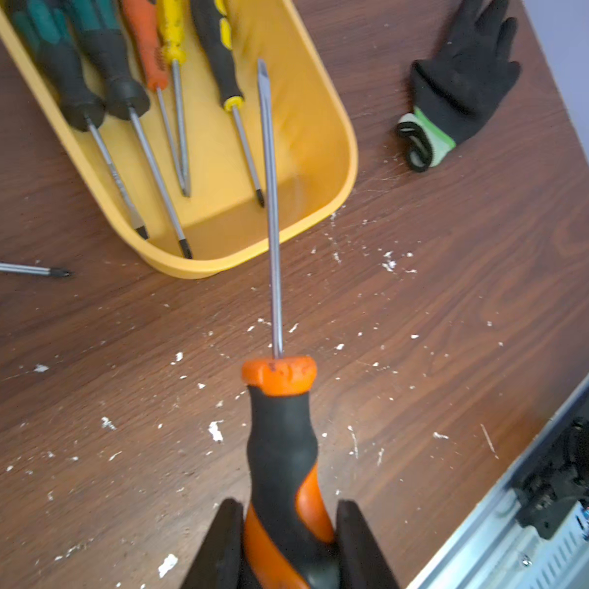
| the orange-and-black screwdriver located at (288, 538) observed depth | 6.8 cm. |
| sideways move to the thin screwdriver located at (216, 31) | 5.2 cm left. |
| the thin screwdriver located at (216, 31) vertical displacement from end effector boresight, wrist camera | 15.3 cm up. |
